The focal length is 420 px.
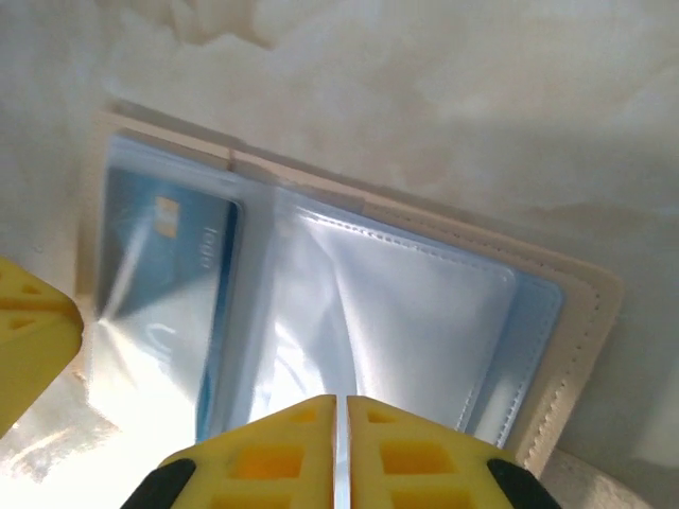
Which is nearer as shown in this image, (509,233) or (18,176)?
(509,233)

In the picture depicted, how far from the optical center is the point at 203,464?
62mm

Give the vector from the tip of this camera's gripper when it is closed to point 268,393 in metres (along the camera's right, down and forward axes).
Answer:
(-0.022, 0.005, 0.030)

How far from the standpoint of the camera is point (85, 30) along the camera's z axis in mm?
146

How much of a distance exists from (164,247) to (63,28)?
0.094 metres

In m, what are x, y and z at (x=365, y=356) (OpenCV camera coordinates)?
(0.007, 0.025, 0.107)

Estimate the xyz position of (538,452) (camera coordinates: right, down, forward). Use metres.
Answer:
(0.045, 0.043, 0.093)

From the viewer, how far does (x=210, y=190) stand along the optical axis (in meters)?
0.123

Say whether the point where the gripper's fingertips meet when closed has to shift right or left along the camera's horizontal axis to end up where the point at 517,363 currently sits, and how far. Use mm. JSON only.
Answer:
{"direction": "right", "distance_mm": 39}

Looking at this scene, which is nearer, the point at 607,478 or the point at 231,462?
the point at 231,462

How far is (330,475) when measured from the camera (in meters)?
0.060

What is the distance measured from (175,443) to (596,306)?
0.137 meters

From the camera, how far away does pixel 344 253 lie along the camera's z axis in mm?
107

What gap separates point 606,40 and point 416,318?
0.069 meters

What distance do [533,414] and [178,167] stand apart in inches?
4.66

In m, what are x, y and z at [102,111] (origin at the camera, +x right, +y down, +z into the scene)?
(-0.085, -0.053, 0.147)

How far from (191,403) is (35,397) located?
0.152ft

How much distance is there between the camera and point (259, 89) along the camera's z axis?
0.385 feet

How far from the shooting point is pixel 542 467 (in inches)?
3.66

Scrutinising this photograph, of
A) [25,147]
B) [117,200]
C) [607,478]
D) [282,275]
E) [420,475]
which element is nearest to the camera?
[420,475]

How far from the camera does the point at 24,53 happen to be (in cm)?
16.3

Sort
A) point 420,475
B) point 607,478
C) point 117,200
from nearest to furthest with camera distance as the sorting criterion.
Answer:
point 420,475 → point 607,478 → point 117,200

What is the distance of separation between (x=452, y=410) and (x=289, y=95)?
9.2 centimetres

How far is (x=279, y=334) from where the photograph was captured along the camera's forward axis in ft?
0.392

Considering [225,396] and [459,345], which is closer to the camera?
[459,345]

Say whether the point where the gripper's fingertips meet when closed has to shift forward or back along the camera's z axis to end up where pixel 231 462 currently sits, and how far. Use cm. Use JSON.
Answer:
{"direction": "back", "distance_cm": 3.0}

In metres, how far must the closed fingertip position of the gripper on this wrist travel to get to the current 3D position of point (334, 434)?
0.020
